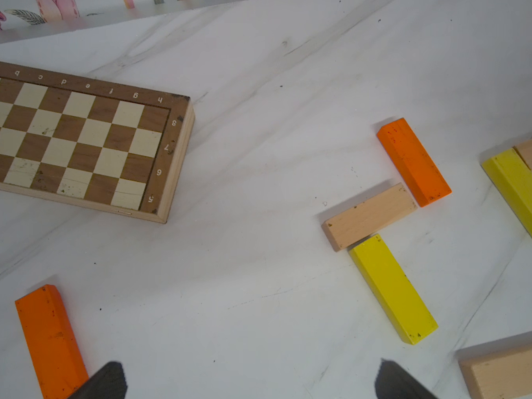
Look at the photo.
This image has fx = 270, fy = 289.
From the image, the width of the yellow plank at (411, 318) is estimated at 1.3 inches.
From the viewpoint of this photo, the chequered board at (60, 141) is 9.9 inches away.
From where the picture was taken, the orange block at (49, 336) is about 8.7 inches away.
